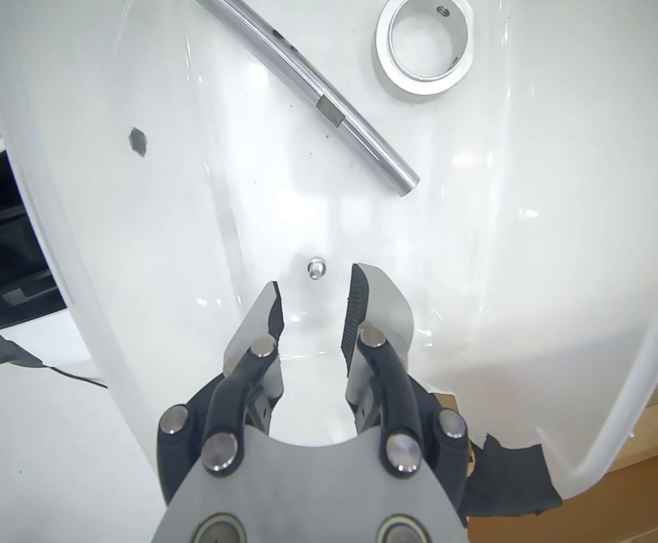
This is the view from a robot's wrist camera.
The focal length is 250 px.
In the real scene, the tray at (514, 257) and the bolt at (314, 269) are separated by 14.2 cm, point to point.
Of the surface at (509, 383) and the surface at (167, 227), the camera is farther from the surface at (509, 383).
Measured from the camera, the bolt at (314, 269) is 17.3 cm away.
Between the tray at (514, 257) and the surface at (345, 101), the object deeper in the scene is the tray at (514, 257).
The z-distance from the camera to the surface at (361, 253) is 17.0 cm.
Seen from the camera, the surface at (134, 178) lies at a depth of 15.8 cm.
